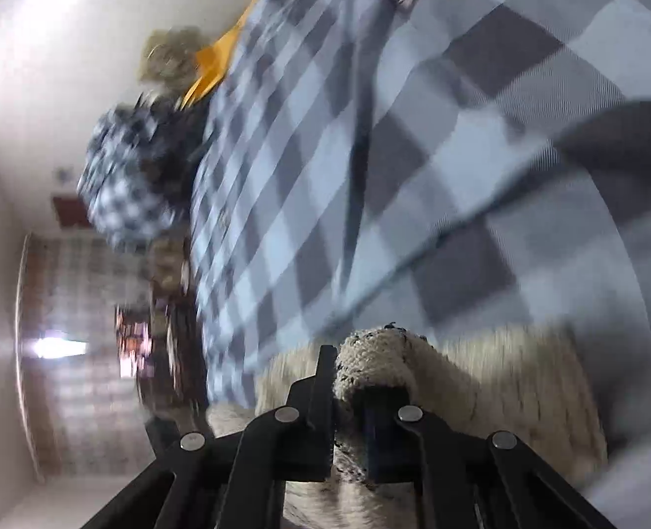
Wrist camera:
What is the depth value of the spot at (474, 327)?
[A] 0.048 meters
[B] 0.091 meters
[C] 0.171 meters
[C] 0.171 meters
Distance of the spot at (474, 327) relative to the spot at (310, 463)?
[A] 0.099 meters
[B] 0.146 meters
[B] 0.146 meters
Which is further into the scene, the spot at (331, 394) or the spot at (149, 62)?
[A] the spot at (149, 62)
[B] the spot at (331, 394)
[A] the spot at (149, 62)
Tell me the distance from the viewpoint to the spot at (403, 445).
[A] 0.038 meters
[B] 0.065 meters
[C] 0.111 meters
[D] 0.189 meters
[B] 0.065 meters
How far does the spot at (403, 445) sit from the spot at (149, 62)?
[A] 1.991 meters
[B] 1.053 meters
[A] 1.991 meters
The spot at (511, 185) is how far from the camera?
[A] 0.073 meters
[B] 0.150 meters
[B] 0.150 meters
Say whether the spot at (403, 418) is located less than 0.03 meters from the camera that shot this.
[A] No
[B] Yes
[A] No
